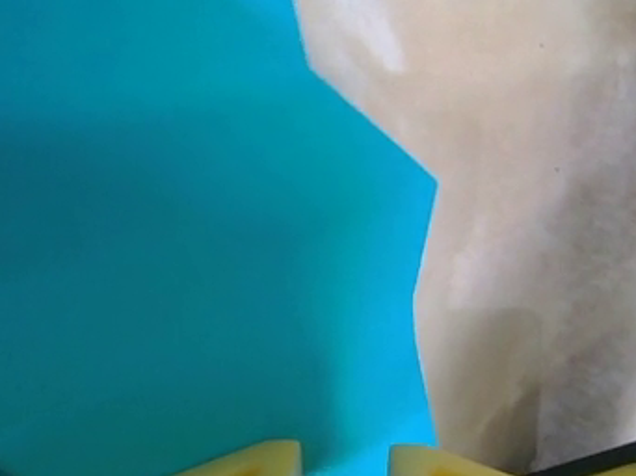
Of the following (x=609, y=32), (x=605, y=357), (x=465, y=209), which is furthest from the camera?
(x=605, y=357)

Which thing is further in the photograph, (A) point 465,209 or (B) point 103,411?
(A) point 465,209

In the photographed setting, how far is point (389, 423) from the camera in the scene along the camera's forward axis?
0.378 ft

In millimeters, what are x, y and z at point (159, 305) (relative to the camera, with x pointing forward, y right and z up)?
(79, -17, -7)

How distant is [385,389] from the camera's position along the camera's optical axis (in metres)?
0.113

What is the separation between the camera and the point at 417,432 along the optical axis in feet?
0.402

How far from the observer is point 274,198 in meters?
0.088

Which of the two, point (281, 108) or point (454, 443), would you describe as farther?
point (454, 443)

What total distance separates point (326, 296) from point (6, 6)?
0.053 m

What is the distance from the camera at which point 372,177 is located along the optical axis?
0.331ft

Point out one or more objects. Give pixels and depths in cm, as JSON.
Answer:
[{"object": "paper", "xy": [38, 131], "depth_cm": 6.6}]

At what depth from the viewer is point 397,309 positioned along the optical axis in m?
0.111

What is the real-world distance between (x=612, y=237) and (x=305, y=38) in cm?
11.1

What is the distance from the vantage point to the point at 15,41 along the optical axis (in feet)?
0.206

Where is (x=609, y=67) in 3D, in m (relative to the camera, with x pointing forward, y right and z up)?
(0.150, 0.061, 0.036)

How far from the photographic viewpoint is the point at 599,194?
0.160m

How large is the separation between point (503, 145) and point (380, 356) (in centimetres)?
4.4

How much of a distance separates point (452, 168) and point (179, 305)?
0.178ft
